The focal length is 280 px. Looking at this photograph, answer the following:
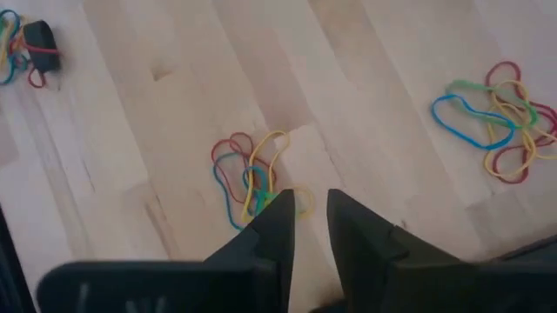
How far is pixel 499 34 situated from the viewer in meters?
0.272

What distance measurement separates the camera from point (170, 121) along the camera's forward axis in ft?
1.012

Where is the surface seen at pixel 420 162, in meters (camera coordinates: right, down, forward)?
(0.142, 0.008, 0.276)

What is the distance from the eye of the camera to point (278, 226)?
0.078 metres

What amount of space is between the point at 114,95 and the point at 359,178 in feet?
0.931

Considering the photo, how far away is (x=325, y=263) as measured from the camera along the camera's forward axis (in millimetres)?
282

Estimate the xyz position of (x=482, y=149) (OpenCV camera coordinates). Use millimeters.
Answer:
(199, -4, 269)

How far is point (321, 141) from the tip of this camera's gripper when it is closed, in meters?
0.185

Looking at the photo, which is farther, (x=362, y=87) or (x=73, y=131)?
(x=73, y=131)

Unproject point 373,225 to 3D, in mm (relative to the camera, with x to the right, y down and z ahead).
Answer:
(25, 19, 73)

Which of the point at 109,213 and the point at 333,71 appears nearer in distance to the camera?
the point at 333,71

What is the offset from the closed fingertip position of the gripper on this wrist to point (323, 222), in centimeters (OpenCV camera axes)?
(3.6, 5.0, 17.5)

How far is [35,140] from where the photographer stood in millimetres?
327

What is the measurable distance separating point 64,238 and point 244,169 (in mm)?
223

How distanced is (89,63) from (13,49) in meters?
0.101

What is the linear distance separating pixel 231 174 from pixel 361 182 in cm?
13.4

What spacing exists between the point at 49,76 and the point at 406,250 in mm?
416

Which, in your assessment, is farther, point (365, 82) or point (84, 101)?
point (84, 101)

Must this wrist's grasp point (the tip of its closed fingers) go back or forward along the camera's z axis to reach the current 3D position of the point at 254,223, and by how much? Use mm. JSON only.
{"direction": "back", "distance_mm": 36}

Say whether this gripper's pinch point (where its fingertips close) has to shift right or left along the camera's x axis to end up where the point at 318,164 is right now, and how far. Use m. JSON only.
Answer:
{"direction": "right", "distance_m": 0.032}

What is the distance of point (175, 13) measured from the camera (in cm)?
31.3

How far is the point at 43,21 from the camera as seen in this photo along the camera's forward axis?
322mm

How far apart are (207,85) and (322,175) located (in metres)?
0.155

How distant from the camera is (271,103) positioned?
296mm

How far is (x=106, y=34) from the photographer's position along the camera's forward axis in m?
0.322
